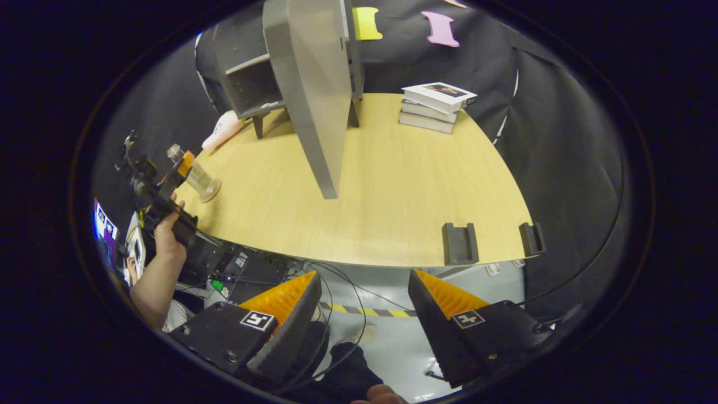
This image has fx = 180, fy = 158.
The actual distance between the point at <316, 236> and the point at <208, 176> is close to 41 cm.
Seen from the camera, the point at <459, 263> lies at a depth of 22 cm.
The Euclidean distance from the point at <440, 175> to the point at <380, 229> measures 18 cm.
Out of the point at <208, 176> and the point at <316, 236>, the one further from the camera is the point at <208, 176>.
The photo places the point at <440, 175> at a depth of 34 cm.
The point at <325, 339> is at a depth of 68 cm.
From where the picture was taken, the point at <354, 129> is about 46 cm away.
